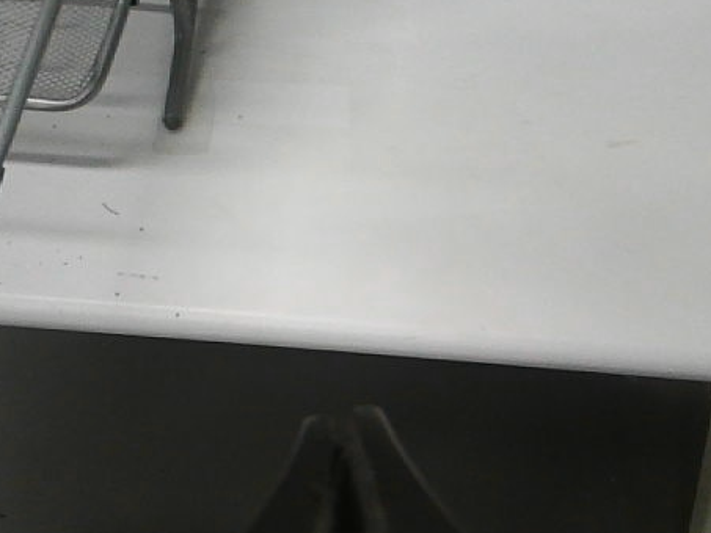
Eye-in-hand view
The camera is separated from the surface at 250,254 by 38.8 cm.
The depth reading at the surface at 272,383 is 105.9 cm.
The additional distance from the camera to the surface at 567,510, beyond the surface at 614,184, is 62.2 cm.
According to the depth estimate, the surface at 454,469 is 105.4 cm from the camera.
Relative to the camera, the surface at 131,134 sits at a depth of 42.1 cm.
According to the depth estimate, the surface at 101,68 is 37.0 cm from the camera.
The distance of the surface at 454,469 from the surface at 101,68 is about 81.9 cm.
